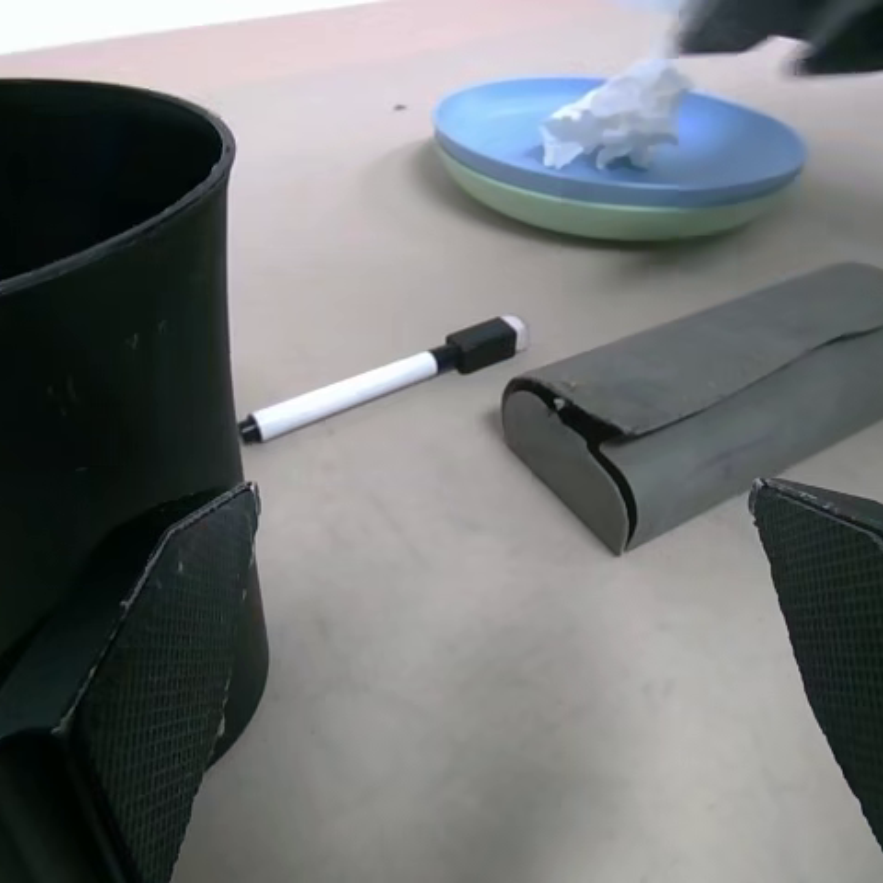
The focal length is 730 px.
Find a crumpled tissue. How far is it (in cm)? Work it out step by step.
Location: (613, 116)
Endpoints: (596, 87), (643, 168)
Apparent size = sqrt((643 - 596)**2 + (168 - 87)**2) = 94 px
Physical size ~ 4.4 cm
Depth = focal length * physical size / apparent size = 730 * 4.4 / 94 = 34.2 cm
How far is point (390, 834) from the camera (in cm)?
12.5
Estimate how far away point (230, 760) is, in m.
0.134
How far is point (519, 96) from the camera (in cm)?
39.9
